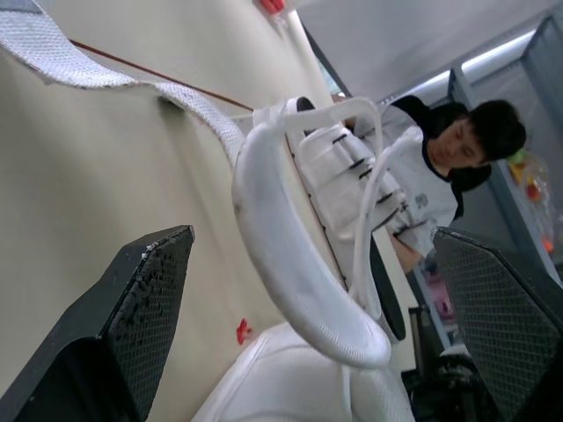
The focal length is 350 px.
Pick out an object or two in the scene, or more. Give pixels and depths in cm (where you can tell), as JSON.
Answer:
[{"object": "raised strap", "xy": [290, 265]}, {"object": "person", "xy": [457, 149], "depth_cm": 105.8}]

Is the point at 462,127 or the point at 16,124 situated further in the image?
the point at 462,127

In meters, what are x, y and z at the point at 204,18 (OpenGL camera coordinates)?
(-0.062, 0.155, -0.275)

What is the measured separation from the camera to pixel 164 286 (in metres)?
0.08

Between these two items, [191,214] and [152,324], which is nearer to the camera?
[152,324]

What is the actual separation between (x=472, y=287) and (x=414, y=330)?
205 mm

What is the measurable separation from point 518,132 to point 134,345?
1211 millimetres

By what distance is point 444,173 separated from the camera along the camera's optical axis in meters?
1.14

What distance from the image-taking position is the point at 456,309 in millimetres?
90

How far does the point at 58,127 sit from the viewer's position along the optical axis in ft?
0.40

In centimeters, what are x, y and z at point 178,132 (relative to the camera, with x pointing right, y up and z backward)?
(-5.5, 4.2, -18.5)

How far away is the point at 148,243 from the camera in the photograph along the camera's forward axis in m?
0.08

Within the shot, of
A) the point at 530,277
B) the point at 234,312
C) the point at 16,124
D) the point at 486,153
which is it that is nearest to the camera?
the point at 530,277

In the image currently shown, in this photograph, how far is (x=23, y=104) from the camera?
11.2cm

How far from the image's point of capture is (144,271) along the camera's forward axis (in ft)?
0.22

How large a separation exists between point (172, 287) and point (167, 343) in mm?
13

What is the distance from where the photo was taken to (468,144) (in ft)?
3.40
